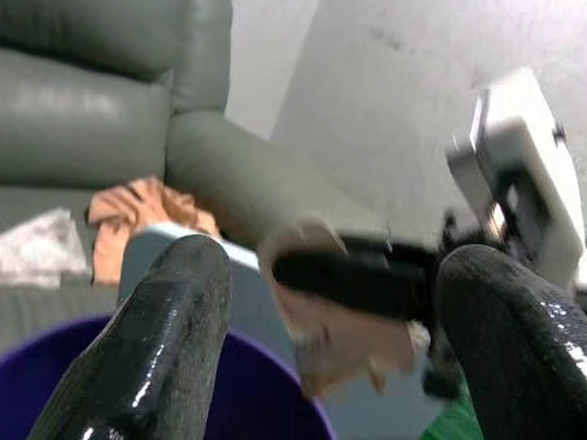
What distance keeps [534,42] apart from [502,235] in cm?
102.9

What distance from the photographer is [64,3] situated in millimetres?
895

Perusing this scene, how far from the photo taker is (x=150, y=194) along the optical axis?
94.2 centimetres

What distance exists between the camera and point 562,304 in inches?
2.76

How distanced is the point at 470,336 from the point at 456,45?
1.205m

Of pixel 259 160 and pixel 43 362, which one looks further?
pixel 259 160

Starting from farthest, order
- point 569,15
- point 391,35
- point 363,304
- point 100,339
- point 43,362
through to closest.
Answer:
point 391,35 > point 569,15 > point 43,362 > point 363,304 > point 100,339

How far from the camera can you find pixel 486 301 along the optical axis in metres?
0.082

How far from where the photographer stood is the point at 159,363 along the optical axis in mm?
61

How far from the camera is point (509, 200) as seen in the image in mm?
156

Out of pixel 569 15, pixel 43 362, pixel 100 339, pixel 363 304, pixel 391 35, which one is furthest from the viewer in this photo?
pixel 391 35

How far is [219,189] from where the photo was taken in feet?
3.141

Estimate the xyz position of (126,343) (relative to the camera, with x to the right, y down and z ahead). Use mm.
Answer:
(-22, 16, 64)

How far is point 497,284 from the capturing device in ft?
0.262

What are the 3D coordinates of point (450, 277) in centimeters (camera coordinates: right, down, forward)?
(3.2, 1.2, 9.8)

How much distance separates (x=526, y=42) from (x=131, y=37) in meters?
0.821

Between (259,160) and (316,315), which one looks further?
(259,160)

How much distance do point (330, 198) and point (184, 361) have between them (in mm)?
871

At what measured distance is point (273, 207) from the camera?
2.925ft

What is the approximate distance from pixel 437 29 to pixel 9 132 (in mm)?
974

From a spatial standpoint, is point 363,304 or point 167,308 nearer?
point 167,308

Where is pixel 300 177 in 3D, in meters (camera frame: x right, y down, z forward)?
(0.014, -0.085, 0.970)
